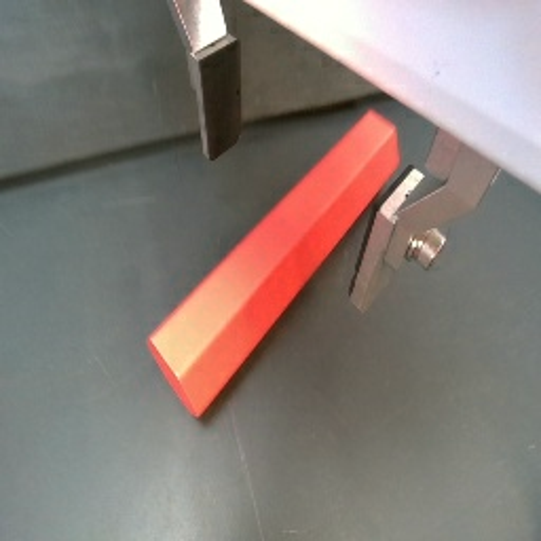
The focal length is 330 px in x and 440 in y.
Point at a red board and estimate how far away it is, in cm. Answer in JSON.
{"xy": [208, 339], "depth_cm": 12.2}
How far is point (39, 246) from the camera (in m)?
0.174
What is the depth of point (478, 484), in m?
0.130
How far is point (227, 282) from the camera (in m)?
0.133
